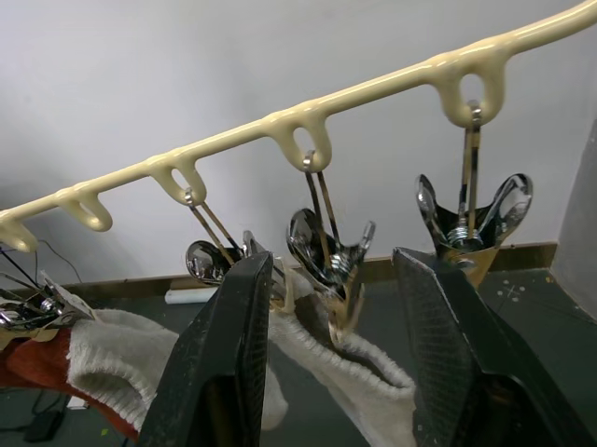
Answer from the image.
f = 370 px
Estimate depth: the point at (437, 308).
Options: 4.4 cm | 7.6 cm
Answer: 7.6 cm
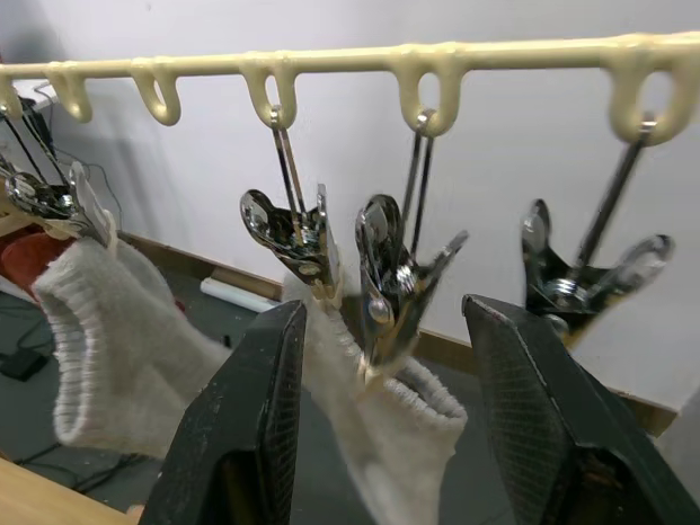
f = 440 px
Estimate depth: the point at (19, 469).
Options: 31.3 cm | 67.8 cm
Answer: 31.3 cm
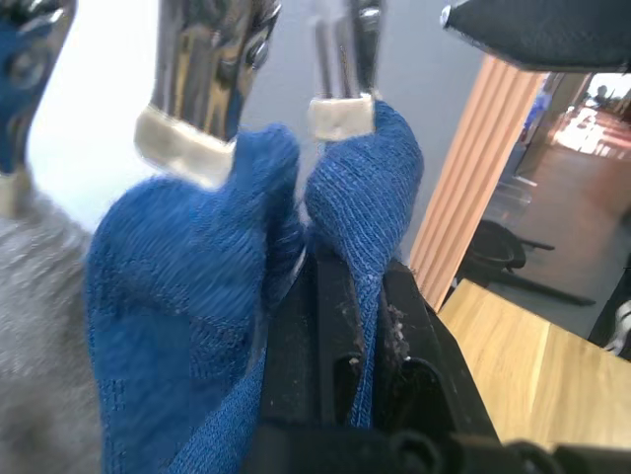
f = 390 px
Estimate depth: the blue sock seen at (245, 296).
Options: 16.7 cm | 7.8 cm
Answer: 7.8 cm
